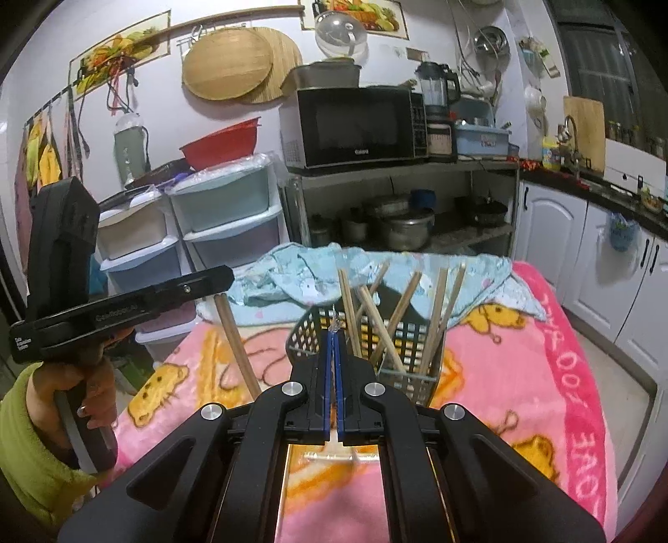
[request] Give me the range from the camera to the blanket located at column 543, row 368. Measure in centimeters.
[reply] Looks like 28.6 cm.
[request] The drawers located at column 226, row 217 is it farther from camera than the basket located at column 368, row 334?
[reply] Yep
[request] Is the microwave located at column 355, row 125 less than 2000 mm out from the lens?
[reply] Yep
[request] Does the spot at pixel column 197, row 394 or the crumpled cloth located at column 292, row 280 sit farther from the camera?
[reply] The crumpled cloth located at column 292, row 280, it's more distant.
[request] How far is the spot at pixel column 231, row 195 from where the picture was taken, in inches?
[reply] About 27.6 in from the camera.
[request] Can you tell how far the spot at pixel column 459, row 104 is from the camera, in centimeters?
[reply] Estimated at 92.8 cm.
